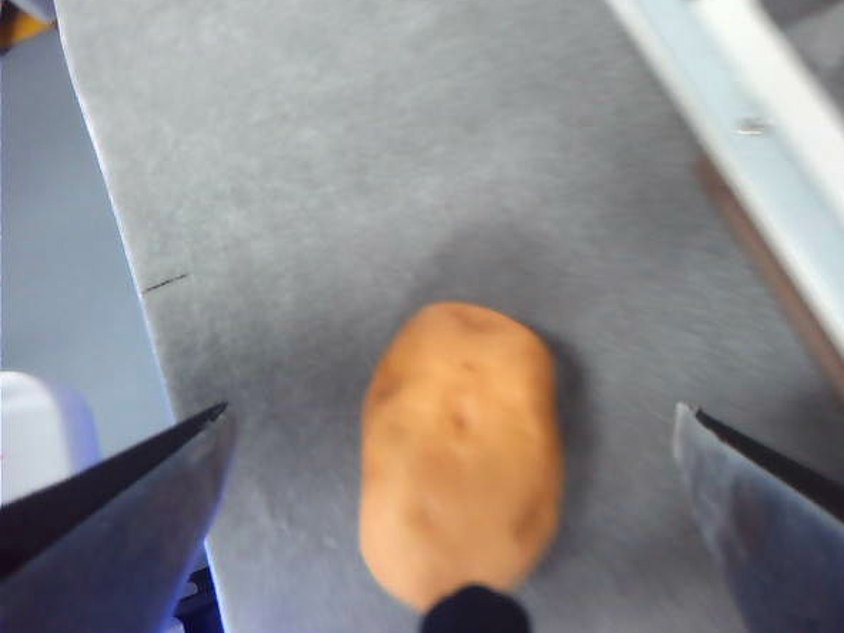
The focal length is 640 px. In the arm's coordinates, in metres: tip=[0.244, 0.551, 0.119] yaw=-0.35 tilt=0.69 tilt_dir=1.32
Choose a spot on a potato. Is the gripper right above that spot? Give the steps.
Potato: at (461, 446)
Going straight down, the gripper lands at: (479, 441)
Error right in the picture ≈ -0.005 m
Error up in the picture ≈ -0.002 m
Picture right, in the arm's axes = (cos(yaw), sin(yaw)) = (cos(-0.35), sin(-0.35)) = (0.939, -0.343)
Picture up, in the arm's axes = (-sin(yaw), cos(yaw)) = (0.343, 0.939)
Move = error right × picture right + error up × picture up = -0.005 × (0.939, -0.343) + (-0.002) × (0.343, 0.939) = (-0.005, 0.000) m
New position = tip + move = (0.244, 0.551) + (-0.005, 0.000) = (0.239, 0.551) m
Distance to move = √((-0.005)² + 0.000²) = 0.005 m
Lined up (within 0.02 m)? 0.005 < 0.02, so yes
